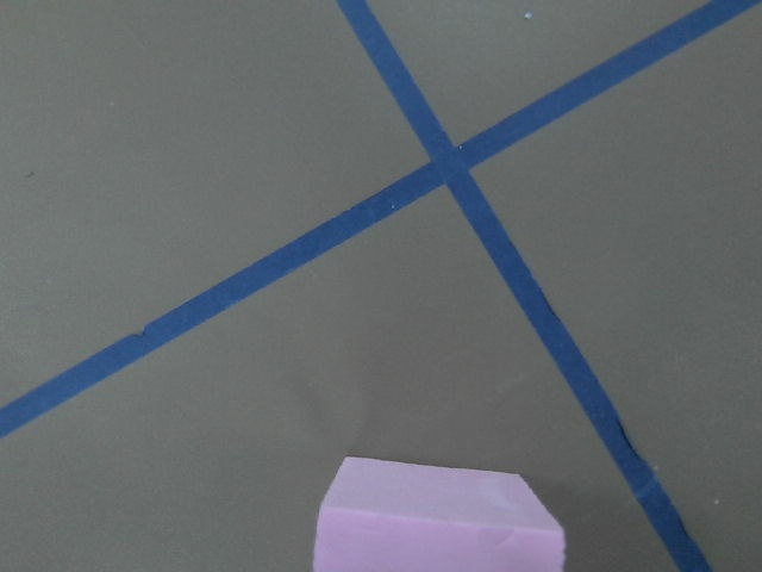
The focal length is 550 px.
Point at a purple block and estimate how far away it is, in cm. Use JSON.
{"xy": [393, 517], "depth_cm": 14.1}
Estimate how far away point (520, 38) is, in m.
0.21
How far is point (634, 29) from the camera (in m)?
0.21
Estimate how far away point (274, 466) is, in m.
0.21
